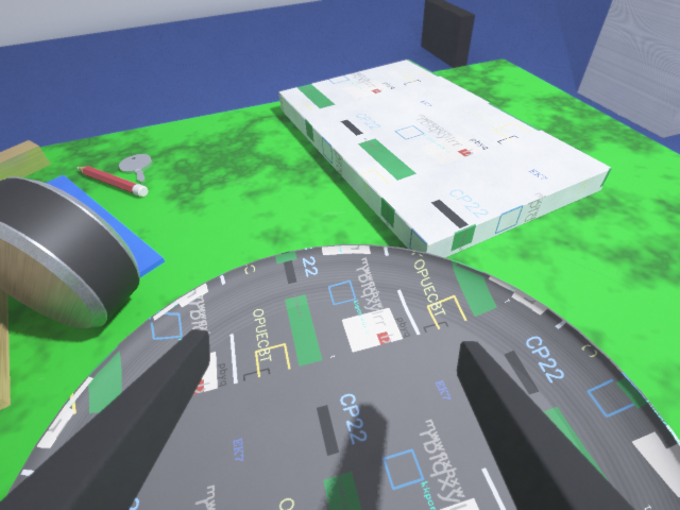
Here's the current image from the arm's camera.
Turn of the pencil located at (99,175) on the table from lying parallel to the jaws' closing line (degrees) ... 28
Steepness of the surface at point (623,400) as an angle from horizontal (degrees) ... 34
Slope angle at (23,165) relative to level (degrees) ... 90
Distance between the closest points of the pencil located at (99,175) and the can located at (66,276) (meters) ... 0.08
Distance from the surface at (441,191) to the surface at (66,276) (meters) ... 0.22
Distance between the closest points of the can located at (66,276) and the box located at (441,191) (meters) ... 0.16
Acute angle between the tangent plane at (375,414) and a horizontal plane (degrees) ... 0
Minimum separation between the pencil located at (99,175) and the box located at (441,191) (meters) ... 0.15
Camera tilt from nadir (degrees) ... 44
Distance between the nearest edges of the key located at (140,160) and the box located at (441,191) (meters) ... 0.14
